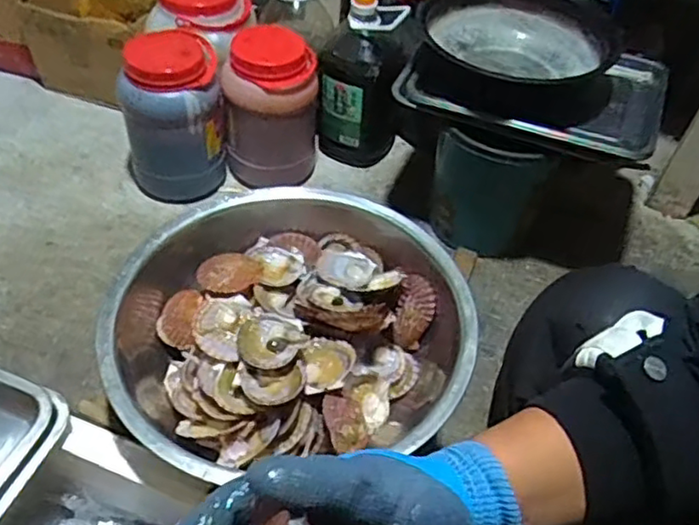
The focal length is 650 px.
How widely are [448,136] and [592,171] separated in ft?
1.499

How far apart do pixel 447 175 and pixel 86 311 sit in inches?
26.39

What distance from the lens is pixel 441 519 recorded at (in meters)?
0.328

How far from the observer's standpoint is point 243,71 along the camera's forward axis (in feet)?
3.855

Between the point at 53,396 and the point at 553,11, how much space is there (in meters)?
1.009

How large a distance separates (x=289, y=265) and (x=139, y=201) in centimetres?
64.5

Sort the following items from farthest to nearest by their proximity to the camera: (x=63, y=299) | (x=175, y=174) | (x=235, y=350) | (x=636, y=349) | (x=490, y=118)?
(x=175, y=174)
(x=63, y=299)
(x=490, y=118)
(x=235, y=350)
(x=636, y=349)

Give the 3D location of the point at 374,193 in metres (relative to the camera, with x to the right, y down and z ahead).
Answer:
(0.053, -0.146, 1.385)

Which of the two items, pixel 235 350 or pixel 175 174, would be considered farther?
pixel 175 174

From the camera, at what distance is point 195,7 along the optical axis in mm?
1223

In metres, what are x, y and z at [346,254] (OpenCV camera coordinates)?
(-0.004, -0.009, 0.798)

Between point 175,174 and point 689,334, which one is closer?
point 689,334

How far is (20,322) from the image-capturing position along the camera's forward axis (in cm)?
108.5

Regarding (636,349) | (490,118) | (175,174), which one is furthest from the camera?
(175,174)

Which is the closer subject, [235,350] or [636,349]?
[636,349]

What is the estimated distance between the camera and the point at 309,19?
135.0 centimetres

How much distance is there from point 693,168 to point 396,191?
65.5 cm

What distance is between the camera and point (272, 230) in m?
0.833

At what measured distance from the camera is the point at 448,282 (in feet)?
2.394

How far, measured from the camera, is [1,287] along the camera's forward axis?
44.58 inches

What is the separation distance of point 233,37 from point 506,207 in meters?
0.590

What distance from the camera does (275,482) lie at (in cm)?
29.1

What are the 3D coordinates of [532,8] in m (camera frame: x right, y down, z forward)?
(0.328, -0.453, 1.174)
